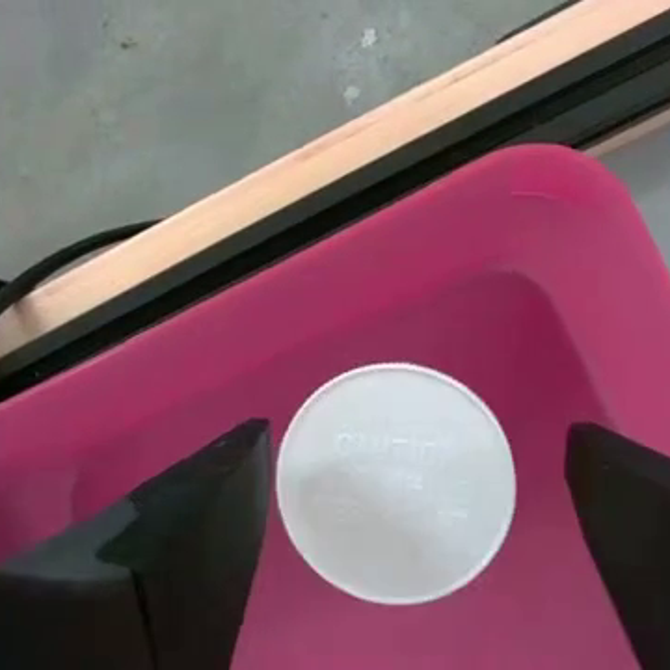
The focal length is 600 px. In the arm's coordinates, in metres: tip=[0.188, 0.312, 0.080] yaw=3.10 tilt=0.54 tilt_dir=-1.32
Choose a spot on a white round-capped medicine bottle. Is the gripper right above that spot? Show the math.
White round-capped medicine bottle: pixel (399, 486)
Going straight down, the gripper lands at: (424, 446)
Gap right in the picture ≈ -0.005 m
Gap up in the picture ≈ -0.007 m
Picture right, in the arm's axes = (cos(yaw), sin(yaw)) = (cos(3.10), sin(3.10)) = (-0.999, 0.042)
Picture up, in the arm's axes = (-sin(yaw), cos(yaw)) = (-0.042, -0.999)
Move = gap right × picture right + gap up × picture up = -0.005 × (-0.999, 0.042) + (-0.007) × (-0.042, -0.999) = (0.005, 0.007) m
New position = tip + move = (0.188, 0.312) + (0.005, 0.007) = (0.193, 0.319) m
Length of the move = √(0.005² + 0.007²) = 0.009 m
Lined up (within 0.02 m)? 0.009 < 0.02, so yes
